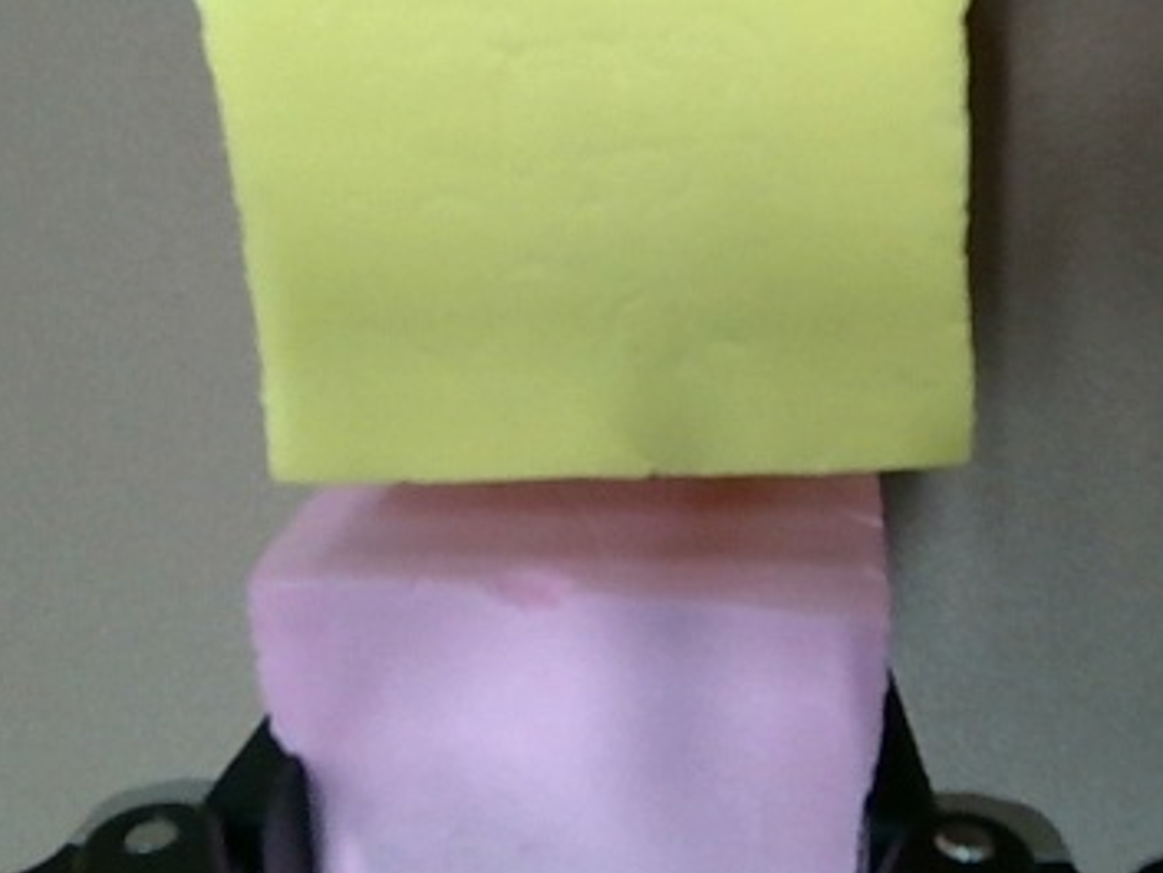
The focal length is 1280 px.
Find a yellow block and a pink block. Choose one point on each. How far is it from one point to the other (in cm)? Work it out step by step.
Yellow block: at (588, 41), depth: about 10.1 cm
Pink block: at (574, 706), depth: about 12.0 cm
Gap across the image: about 5.9 cm
Depth gap = 12.0 - 10.1 = 1.9 cm
Straight-line distance = sqrt(gap across the image^2 + depth gap^2) = sqrt(5.9^2 + 1.9^2) = 6.2 cm
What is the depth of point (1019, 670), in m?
0.183
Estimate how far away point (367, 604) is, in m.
0.119
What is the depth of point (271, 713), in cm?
12.4
